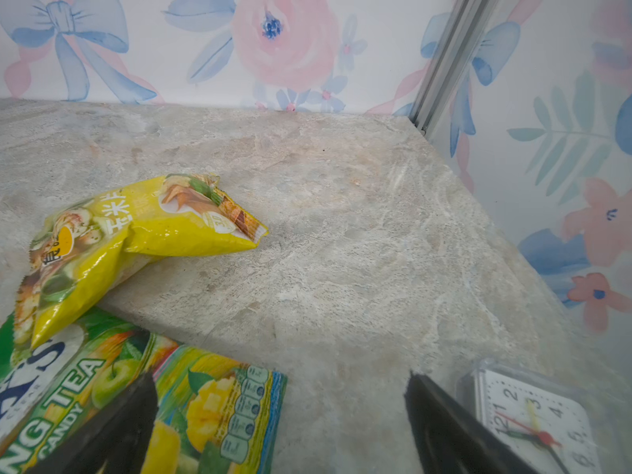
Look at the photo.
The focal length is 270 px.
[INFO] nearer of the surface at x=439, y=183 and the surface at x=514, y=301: The surface at x=514, y=301
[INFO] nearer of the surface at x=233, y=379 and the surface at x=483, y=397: The surface at x=233, y=379
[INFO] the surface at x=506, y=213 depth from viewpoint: 355mm
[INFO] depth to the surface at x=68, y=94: 331mm
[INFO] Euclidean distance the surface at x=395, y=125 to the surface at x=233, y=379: 383mm
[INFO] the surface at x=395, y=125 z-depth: 406mm
